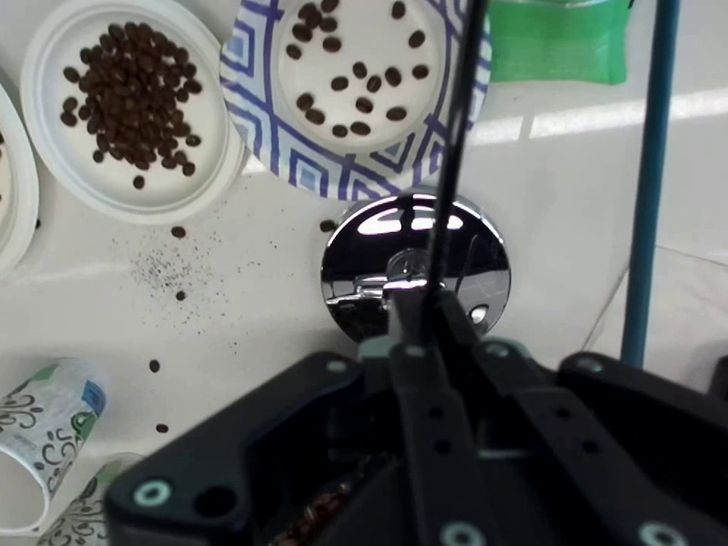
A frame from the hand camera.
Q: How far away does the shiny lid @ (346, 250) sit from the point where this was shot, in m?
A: roughly 0.374m
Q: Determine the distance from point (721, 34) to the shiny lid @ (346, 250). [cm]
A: roughly 24.1cm
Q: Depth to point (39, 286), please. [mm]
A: roughly 422mm
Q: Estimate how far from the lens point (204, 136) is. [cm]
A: roughly 36.1cm
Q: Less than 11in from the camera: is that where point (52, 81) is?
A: no
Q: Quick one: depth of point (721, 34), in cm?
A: roughly 31.9cm
